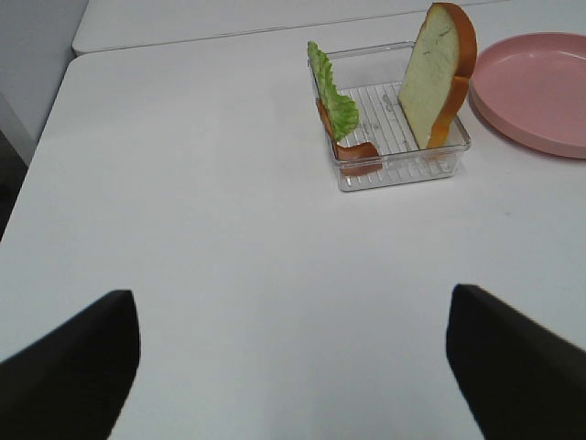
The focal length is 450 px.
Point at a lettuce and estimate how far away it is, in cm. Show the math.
Location: (342, 109)
Opposite edges: (319, 48), (349, 132)
Span in pixels = √((349 − 319)² + (132 − 48)²) = 89 px
True span ≈ 9.9 cm
Distance = focal length × true span ÷ span in pixels = 450 × 9.9 ÷ 89 = 50.1 cm
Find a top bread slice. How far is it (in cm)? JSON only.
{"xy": [434, 89], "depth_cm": 45.6}
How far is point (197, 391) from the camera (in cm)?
34.9
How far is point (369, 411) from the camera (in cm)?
33.0
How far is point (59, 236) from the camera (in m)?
0.459
